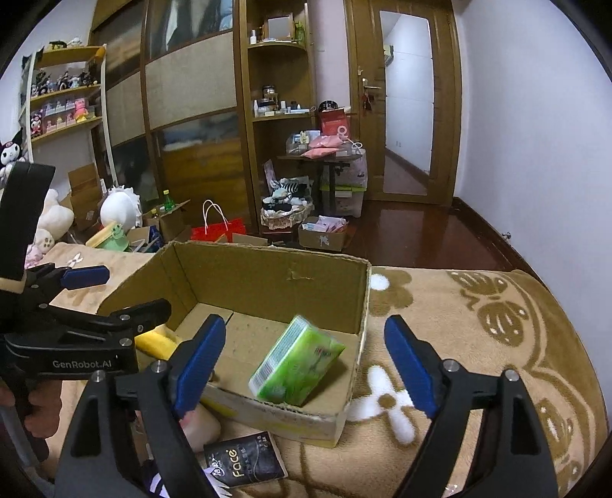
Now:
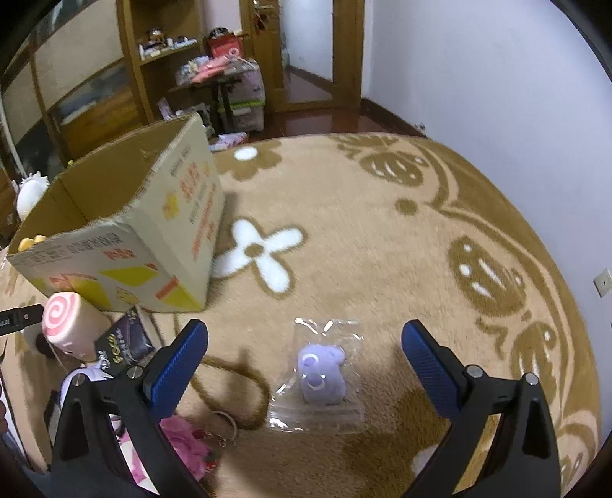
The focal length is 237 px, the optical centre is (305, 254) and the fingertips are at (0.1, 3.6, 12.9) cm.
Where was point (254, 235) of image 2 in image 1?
[387, 386]
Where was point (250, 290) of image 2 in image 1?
[379, 439]
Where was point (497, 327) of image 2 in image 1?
out of view
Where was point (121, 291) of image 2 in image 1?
[260, 421]
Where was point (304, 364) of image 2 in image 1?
out of view
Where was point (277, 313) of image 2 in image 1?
[400, 462]
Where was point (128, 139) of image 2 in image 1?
[278, 252]
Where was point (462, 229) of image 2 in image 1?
[543, 390]
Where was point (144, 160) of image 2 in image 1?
[290, 280]
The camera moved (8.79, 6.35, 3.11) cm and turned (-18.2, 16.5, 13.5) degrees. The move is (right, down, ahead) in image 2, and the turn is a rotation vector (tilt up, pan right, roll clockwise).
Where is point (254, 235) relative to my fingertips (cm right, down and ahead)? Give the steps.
In image 1: (387, 386)
Lens distortion: too large to triangulate
Estimated depth ≈ 22.0 cm
Right of the camera ≈ -4.9 cm
Down from the camera ≈ -1.7 cm
From the fingertips = (right, down, depth) − fingertips = (-4.9, -1.7, 22.0) − (0.1, 3.6, 12.9) = (-5.0, -5.3, 9.1) cm
Between the fingers? no
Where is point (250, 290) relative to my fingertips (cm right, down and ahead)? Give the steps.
In image 1: (379, 439)
Lens distortion: too large to triangulate
Estimated depth ≈ 18.3 cm
Right of the camera ≈ -4.4 cm
Down from the camera ≈ 2.9 cm
From the fingertips = (right, down, depth) − fingertips = (-4.4, 2.9, 18.3) − (0.1, 3.6, 12.9) = (-4.5, -0.7, 5.4) cm
Between the fingers? no
